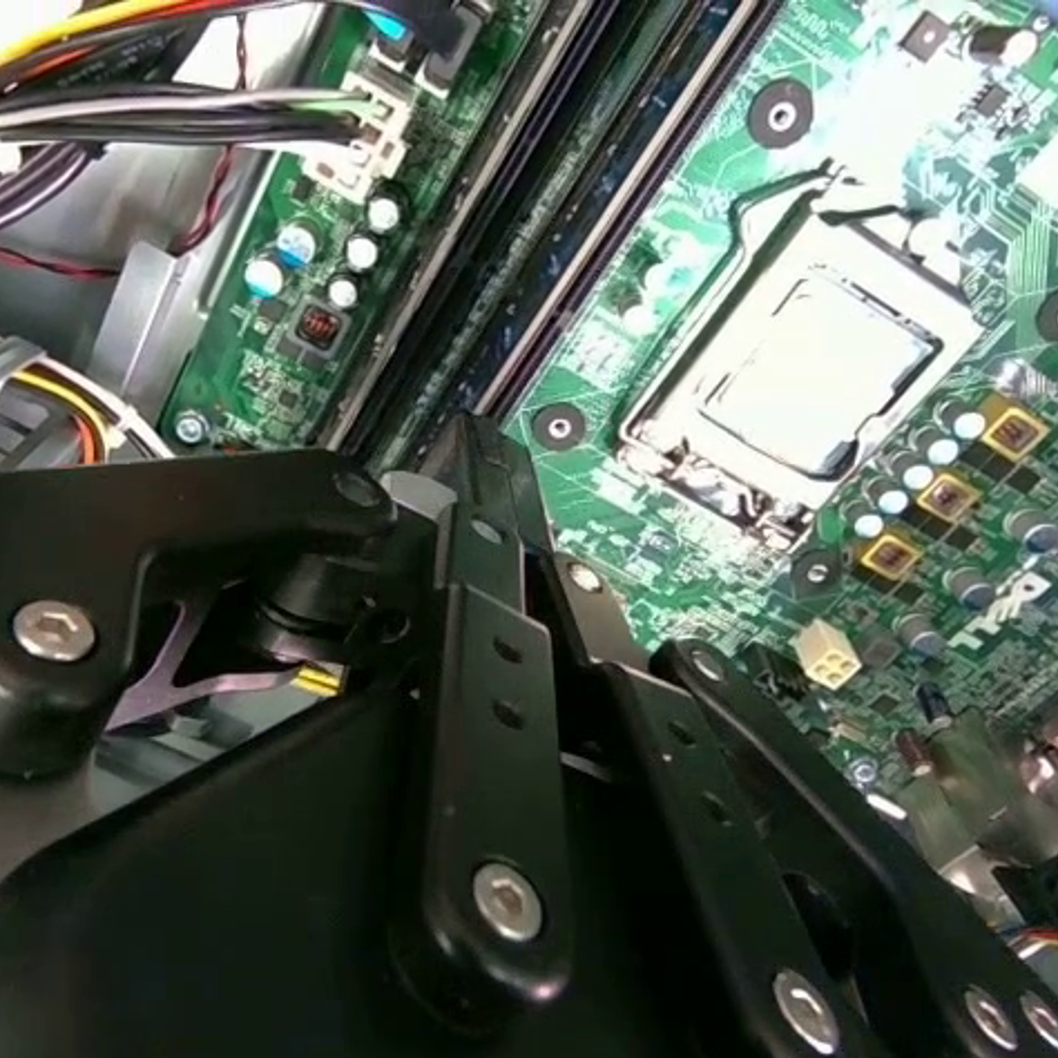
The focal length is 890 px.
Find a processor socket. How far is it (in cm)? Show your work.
Location: (820, 335)
Edge pixels: (721, 514), (896, 208)
Apparent size = √((896 - 721)² + (514 - 208)²) = 353 px
Actual size ≈ 7.3 cm
Depth = focal length · actual size / apparent size = 890 · 7.3 / 353 = 18.4 cm
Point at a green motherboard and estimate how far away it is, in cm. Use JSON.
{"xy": [824, 418], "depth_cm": 19.0}
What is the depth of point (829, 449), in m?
0.194
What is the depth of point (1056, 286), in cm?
17.7
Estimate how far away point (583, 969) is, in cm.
6.9
